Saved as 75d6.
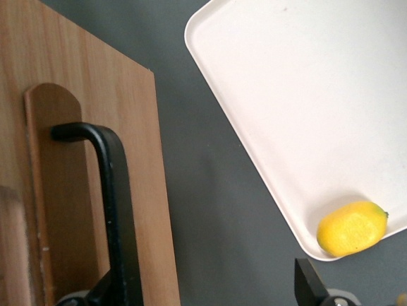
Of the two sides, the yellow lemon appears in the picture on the right.
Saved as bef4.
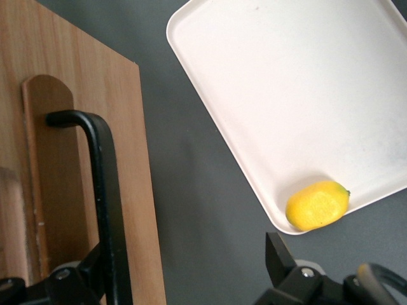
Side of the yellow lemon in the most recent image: right.
